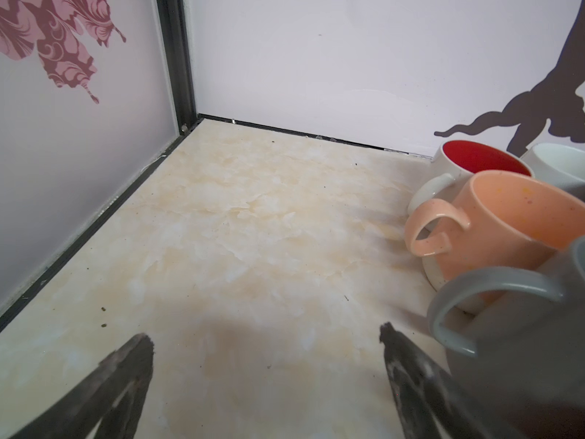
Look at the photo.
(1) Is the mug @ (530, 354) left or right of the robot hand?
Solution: It's right for the mug @ (530, 354).
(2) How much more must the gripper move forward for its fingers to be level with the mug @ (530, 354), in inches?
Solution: The mug @ (530, 354) is 0.9 inches ahead.
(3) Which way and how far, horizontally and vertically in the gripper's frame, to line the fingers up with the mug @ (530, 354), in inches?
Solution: The gripper should go 5.7 inches right and 1.5 inches down.
